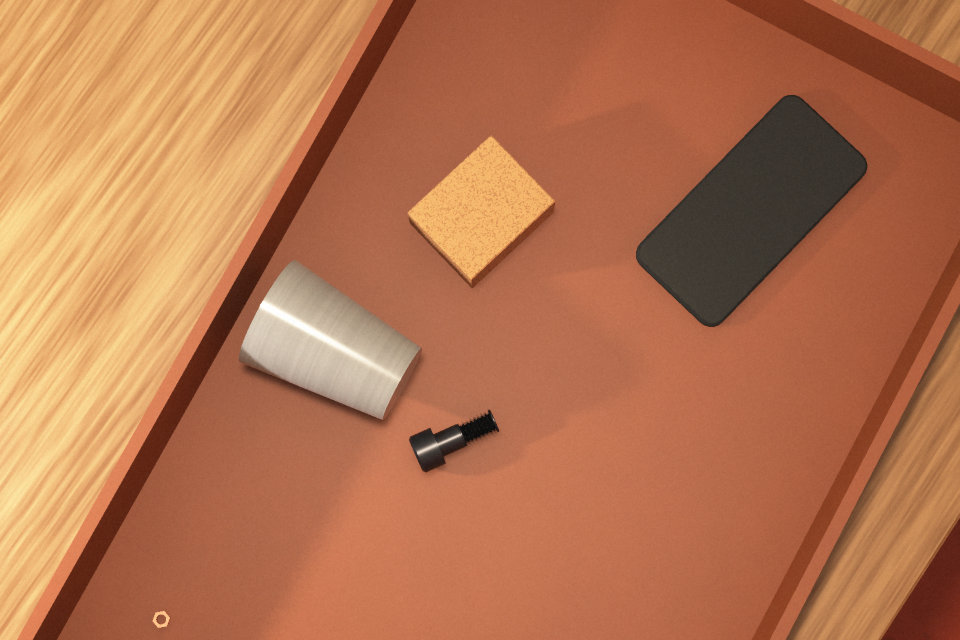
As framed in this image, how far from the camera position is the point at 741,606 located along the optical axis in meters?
1.237

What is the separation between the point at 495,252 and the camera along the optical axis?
4.019 ft

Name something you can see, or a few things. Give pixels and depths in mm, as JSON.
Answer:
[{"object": "bolt", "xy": [449, 440], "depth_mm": 1231}, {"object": "cup", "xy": [328, 344], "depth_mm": 1192}]

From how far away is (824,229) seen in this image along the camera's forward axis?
126.7 centimetres

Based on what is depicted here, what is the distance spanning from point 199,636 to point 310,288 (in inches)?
9.16

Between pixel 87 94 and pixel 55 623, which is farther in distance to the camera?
pixel 87 94

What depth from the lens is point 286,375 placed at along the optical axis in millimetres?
1208

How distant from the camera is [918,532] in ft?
4.085

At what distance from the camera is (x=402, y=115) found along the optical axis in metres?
1.278

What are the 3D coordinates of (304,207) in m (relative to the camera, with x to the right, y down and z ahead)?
(-0.113, -0.073, 1.271)

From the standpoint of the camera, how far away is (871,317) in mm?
1259

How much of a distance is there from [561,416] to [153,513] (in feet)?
0.873

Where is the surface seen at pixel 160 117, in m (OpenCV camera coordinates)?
(-0.208, -0.132, 1.282)

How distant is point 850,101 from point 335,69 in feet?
1.101

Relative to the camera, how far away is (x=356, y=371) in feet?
3.916

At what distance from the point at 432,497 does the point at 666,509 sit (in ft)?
0.487
